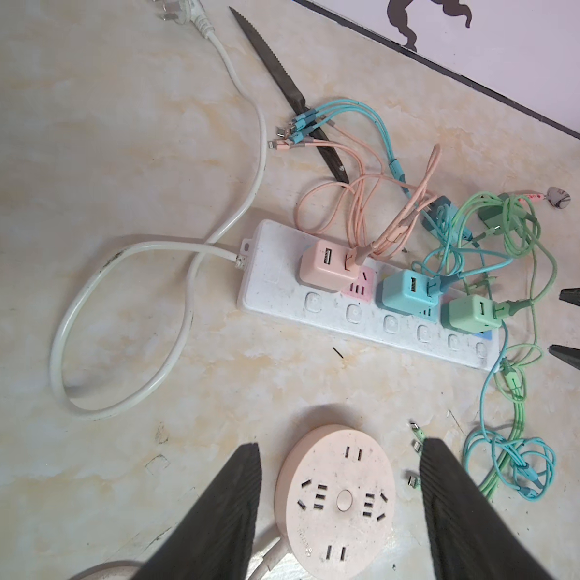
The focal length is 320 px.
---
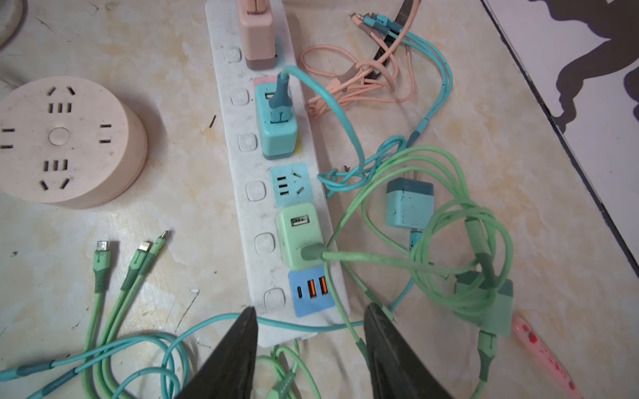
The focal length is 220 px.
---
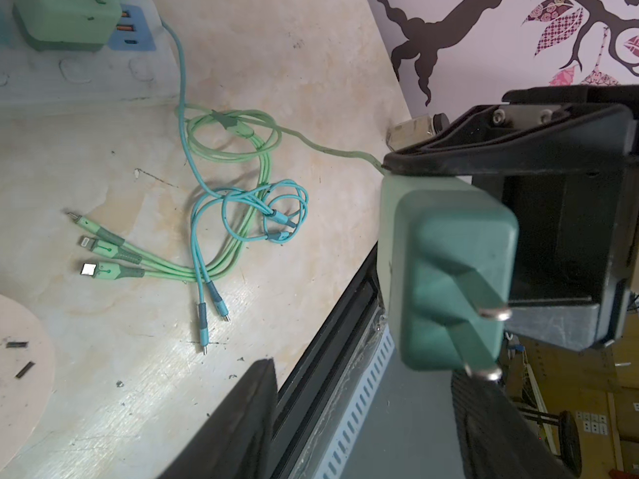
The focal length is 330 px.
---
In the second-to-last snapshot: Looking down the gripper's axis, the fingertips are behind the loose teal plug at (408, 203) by 13 cm.
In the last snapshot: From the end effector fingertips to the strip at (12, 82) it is 25 cm.
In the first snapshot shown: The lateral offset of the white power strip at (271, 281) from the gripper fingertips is 6 cm to the left.
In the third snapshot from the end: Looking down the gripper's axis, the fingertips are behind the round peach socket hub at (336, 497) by 10 cm.
